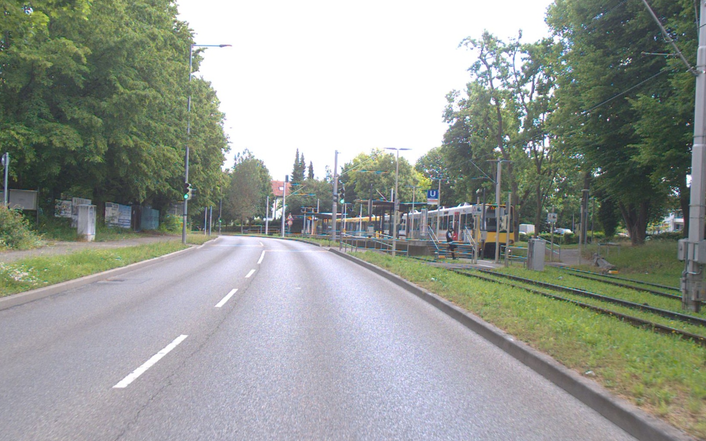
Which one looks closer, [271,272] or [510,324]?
[510,324]

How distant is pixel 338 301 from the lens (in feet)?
42.8

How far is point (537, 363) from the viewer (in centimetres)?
744

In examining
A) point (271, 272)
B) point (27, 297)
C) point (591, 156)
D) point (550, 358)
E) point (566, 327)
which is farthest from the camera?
point (591, 156)

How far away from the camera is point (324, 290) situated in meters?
15.2

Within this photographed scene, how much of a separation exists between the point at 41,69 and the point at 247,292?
56.5 ft

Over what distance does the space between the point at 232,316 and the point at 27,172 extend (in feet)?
75.8

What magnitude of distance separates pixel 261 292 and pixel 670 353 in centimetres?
860

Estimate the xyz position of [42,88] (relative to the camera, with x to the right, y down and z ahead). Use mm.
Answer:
(-12849, -5208, 28797)

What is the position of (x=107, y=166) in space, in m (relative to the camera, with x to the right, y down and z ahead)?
(-10.97, -2.30, 31.06)

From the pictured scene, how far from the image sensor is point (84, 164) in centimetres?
3026

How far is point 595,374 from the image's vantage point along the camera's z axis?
6411 millimetres

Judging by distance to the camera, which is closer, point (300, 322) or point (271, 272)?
point (300, 322)

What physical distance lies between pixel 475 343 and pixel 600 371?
8.06ft

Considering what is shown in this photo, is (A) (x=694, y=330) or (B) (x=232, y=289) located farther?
(B) (x=232, y=289)

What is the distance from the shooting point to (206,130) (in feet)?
164

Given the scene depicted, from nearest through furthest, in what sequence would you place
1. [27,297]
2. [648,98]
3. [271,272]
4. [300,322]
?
[300,322]
[27,297]
[271,272]
[648,98]

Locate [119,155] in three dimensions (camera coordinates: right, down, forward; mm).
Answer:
(-9871, -2613, 29453)

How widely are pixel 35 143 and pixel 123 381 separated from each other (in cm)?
2268

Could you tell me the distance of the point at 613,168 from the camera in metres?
38.8

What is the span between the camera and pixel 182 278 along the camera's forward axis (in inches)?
688

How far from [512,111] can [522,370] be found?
5596 centimetres

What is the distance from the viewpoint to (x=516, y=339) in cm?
826
